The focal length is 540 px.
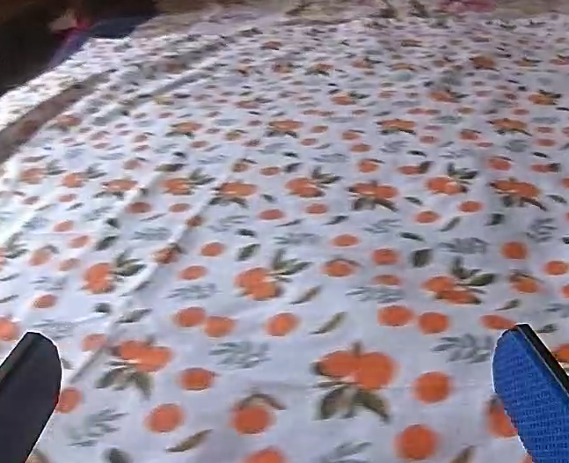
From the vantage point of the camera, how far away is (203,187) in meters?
0.563

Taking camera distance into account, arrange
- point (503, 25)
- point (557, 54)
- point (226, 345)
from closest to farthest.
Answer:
1. point (226, 345)
2. point (557, 54)
3. point (503, 25)

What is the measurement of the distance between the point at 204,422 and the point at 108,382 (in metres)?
0.077

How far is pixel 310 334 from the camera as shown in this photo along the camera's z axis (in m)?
0.342

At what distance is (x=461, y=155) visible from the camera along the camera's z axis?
21.65 inches

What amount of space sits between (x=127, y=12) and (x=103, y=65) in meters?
0.467

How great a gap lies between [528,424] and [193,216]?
43.8 cm

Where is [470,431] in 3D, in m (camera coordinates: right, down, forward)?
(0.095, 0.105, 0.255)

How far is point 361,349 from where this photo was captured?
0.324 meters

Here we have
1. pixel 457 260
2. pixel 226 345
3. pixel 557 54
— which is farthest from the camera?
pixel 557 54

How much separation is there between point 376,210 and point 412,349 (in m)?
0.192

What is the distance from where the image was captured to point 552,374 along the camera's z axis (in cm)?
9.2

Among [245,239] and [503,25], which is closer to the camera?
[245,239]

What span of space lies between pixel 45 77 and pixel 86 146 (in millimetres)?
558

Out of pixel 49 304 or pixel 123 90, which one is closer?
pixel 49 304

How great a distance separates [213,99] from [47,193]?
12.26 inches

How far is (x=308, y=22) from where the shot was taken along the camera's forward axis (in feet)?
3.989

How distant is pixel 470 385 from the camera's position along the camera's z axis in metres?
0.280

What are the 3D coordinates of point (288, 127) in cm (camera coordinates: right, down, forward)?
(0.6, -13.2, 67.5)

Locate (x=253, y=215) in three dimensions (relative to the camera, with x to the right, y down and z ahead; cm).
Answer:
(-2.9, -1.5, 50.1)

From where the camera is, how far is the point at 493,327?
0.316 m

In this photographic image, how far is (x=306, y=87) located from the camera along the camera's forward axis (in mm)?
814
